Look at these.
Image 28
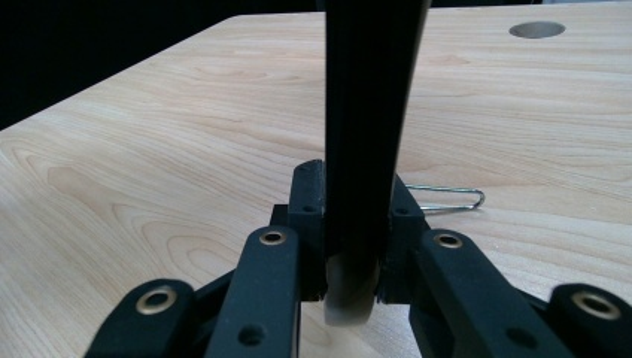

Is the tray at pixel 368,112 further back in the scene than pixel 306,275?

no

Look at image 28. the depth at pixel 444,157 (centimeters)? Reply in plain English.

Depth: 21.4 cm.

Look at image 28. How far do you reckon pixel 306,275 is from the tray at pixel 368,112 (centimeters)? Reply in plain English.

That's roughly 4.4 cm.

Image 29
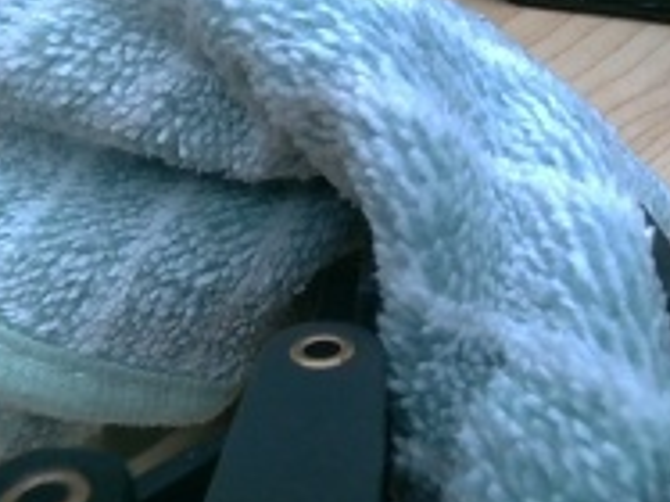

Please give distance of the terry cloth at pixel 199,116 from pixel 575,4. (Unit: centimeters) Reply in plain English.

The distance is about 17.8 cm.

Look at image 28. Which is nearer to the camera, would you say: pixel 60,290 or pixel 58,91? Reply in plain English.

Pixel 60,290 is nearer the lens.

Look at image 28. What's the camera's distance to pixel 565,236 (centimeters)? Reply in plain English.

I'd estimate 15.5 cm.

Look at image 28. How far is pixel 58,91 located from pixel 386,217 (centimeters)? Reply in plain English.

It comes to 112.6 cm.

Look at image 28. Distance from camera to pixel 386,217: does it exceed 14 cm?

no

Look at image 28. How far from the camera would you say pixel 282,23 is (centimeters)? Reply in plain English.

54.7 cm.

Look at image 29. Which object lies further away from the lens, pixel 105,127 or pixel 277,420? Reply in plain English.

Farther: pixel 105,127

